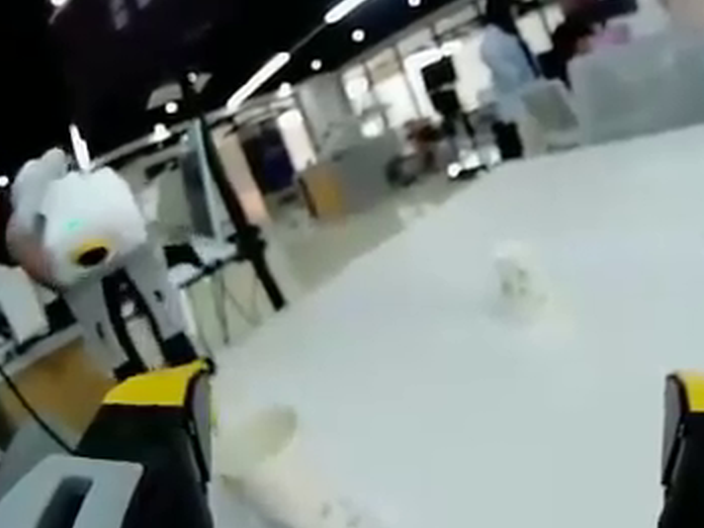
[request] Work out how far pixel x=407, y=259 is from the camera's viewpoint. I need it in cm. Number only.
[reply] 81.2
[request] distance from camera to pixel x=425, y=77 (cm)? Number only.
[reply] 458.9
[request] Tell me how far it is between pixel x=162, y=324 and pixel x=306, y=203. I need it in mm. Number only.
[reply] 5146
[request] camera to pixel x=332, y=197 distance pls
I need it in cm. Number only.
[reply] 522.7
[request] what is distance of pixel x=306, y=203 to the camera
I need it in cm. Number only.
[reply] 533.5
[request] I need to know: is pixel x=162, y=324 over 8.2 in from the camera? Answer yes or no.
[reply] yes
